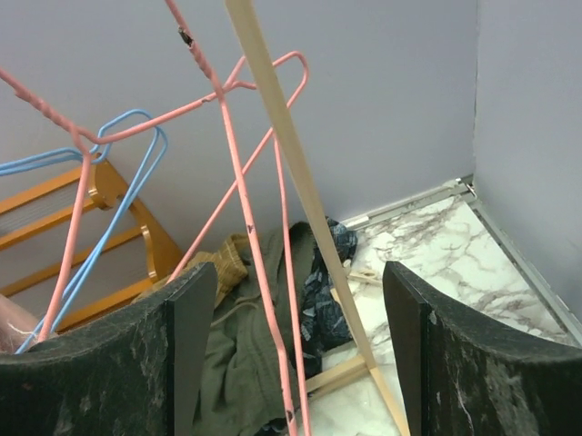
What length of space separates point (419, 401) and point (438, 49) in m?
0.588

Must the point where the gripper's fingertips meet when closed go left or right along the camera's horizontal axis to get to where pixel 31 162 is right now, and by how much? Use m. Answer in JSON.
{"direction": "left", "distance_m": 0.193}

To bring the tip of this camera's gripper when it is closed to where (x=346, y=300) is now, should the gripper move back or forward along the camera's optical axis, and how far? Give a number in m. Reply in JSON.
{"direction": "forward", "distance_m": 0.262}

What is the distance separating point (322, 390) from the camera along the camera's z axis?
0.549 metres

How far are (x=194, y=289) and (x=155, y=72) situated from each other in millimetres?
476

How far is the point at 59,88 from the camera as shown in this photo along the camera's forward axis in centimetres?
51.1

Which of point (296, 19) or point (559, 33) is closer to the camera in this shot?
point (559, 33)

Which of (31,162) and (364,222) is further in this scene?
(364,222)

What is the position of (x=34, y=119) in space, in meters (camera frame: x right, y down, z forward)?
(-0.333, -0.128, 0.529)

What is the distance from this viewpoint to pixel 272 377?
0.475m

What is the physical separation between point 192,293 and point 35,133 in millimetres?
541

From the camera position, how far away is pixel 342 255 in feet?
2.154

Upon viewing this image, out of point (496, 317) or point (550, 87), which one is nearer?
point (550, 87)

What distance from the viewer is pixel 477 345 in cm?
6.8

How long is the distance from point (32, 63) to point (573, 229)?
0.707 metres

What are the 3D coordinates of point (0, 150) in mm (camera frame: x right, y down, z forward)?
(-390, -91, 550)

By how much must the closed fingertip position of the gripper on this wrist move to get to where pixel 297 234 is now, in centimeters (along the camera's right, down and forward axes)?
(0.8, 0.8, 50.5)

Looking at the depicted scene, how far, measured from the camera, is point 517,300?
0.557 m

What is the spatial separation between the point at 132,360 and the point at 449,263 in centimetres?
62.4

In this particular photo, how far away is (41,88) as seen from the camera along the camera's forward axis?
19.95 inches

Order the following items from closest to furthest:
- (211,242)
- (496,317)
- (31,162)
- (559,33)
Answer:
1. (31,162)
2. (559,33)
3. (496,317)
4. (211,242)

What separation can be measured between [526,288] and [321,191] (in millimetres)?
364

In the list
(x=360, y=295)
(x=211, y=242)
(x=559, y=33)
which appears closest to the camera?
(x=559, y=33)

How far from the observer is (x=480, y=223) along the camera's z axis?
66.5 centimetres

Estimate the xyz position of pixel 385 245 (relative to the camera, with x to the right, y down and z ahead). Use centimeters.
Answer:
(16.9, 5.0, 69.5)

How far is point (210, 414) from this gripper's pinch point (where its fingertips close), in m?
0.400

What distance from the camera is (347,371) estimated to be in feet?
1.763
